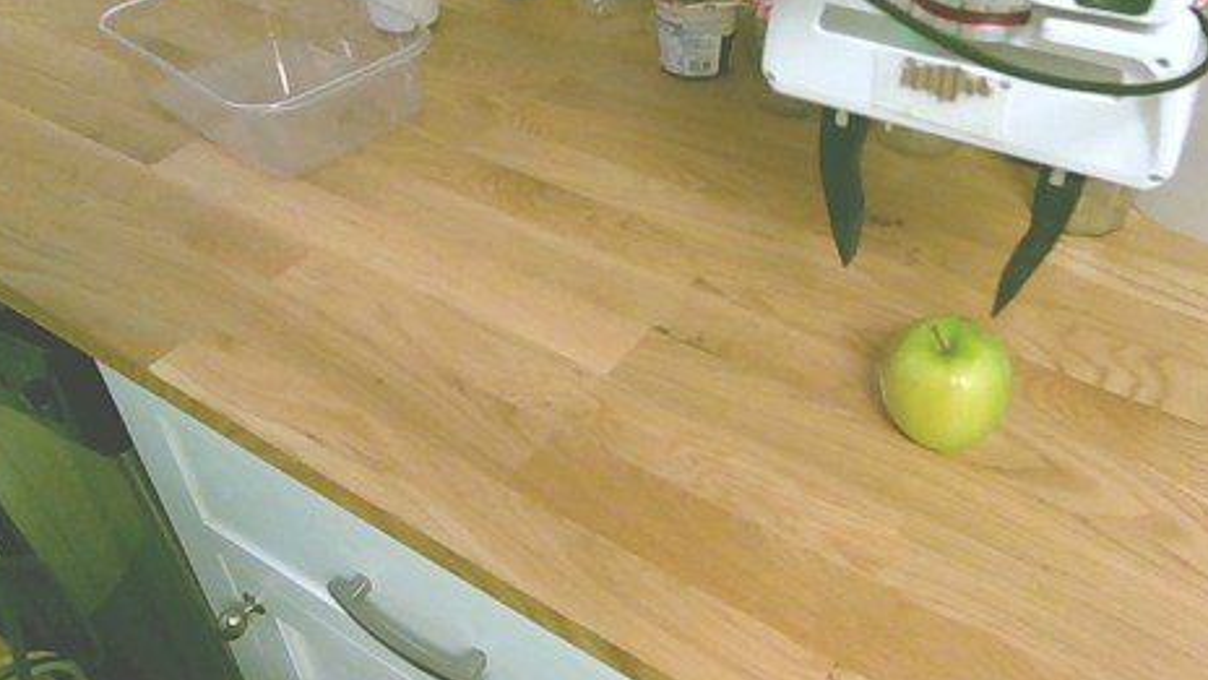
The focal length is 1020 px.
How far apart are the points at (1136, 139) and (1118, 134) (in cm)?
0.8
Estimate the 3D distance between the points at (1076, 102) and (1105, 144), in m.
0.022
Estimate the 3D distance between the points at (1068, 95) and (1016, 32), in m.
0.035
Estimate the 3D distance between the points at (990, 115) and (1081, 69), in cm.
4.5
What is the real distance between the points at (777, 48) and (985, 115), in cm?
10.9
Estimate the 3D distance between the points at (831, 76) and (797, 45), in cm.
2.3
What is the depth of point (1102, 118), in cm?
44.1
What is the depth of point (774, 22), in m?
0.510
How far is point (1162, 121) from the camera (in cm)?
42.4
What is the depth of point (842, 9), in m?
0.488
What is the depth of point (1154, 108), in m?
0.424
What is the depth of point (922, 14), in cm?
46.6
